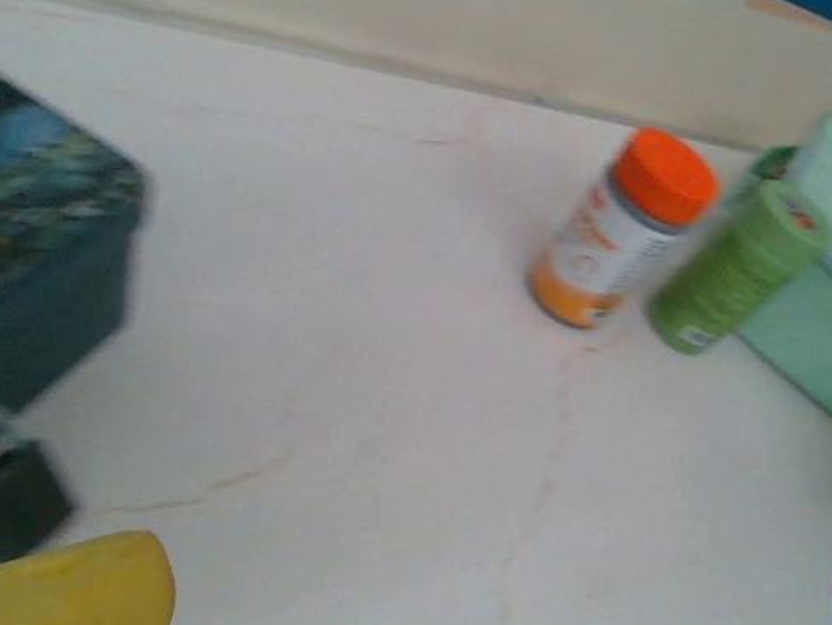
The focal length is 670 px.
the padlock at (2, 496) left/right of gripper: left
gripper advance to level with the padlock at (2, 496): 8 cm
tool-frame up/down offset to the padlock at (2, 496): down: 6 cm
